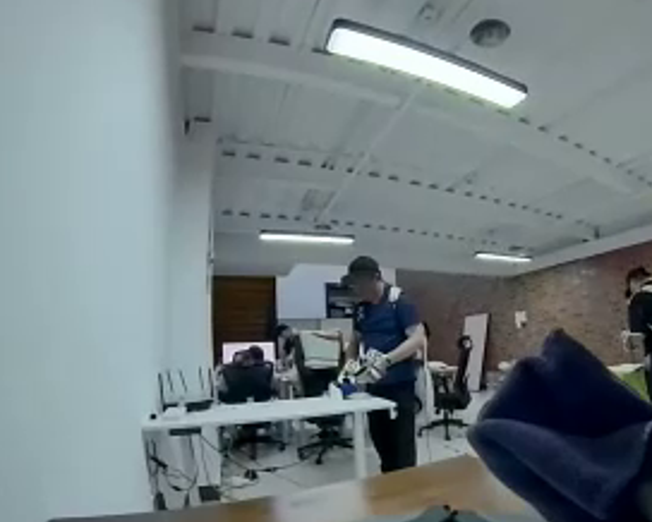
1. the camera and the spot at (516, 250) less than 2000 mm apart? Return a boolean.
false
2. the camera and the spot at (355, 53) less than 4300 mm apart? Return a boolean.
true
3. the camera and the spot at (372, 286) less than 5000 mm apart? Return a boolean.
true
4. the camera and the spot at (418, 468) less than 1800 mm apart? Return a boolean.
true
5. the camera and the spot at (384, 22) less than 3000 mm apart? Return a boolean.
true
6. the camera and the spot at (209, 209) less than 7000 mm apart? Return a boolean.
true
